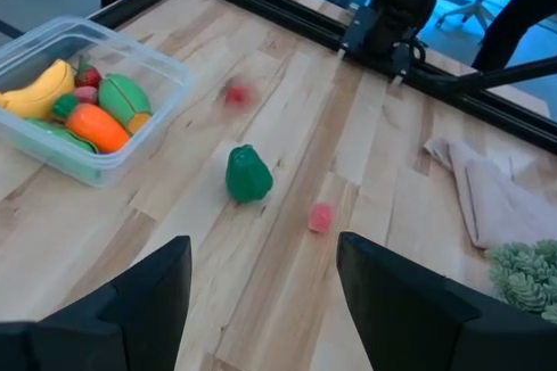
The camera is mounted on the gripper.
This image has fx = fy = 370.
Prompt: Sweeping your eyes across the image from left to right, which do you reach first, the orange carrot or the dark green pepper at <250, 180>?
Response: the orange carrot

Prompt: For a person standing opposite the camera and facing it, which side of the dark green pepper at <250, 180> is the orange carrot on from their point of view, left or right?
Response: right

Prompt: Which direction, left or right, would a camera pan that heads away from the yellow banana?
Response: right

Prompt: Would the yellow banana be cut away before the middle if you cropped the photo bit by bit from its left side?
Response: yes

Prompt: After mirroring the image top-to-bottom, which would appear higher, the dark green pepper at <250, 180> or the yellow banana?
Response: the dark green pepper

